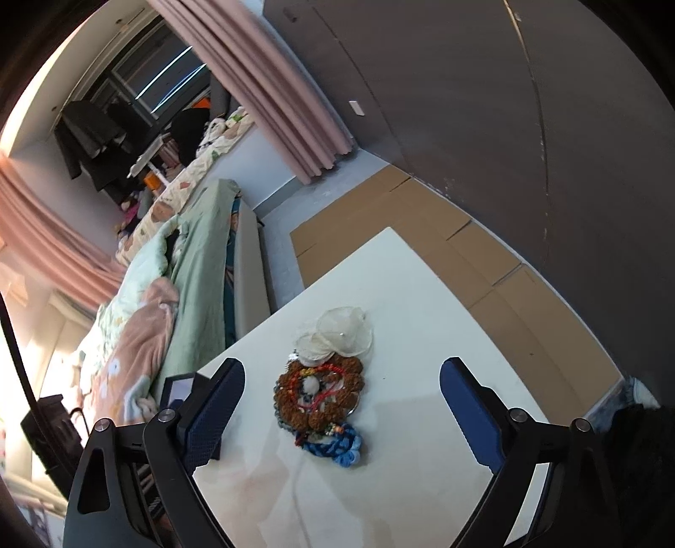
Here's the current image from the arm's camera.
Operator: whats closer to the camera pixel (392, 252) or pixel (384, 124)
Robot: pixel (392, 252)
Operator: whats closer to the camera pixel (134, 187) or pixel (246, 100)
Robot: pixel (246, 100)
Operator: whats closer to the camera pixel (251, 355) or pixel (387, 180)
Robot: pixel (251, 355)
Operator: I'd like the distance from the camera to pixel (256, 345). [centimetres] Leave out the unit.
Robot: 35.4
Operator: Please estimate how far pixel (392, 252) lies from pixel (384, 124). [centimetres] Leave out the unit.
Robot: 92.9
